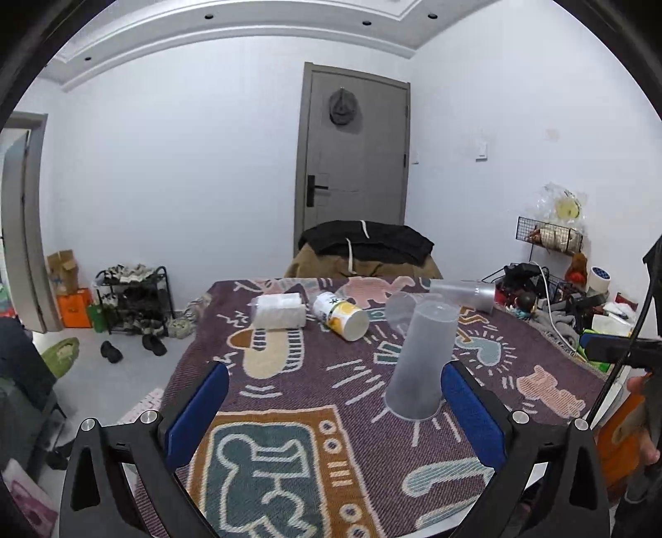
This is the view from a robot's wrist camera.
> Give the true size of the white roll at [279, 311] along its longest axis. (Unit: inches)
The object referred to as the white roll at [279, 311] is roughly 4.1in long.
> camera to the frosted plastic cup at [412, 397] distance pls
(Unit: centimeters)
From the lens, the frosted plastic cup at [412, 397] is about 28.5cm away.
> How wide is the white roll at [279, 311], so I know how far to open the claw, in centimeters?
Edge to edge, the white roll at [279, 311] spans 6.7cm.
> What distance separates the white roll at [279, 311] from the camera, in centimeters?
The camera sees the white roll at [279, 311] at a depth of 47.2cm.
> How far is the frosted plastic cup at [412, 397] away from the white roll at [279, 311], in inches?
The straight-line distance between the frosted plastic cup at [412, 397] and the white roll at [279, 311] is 11.4in.
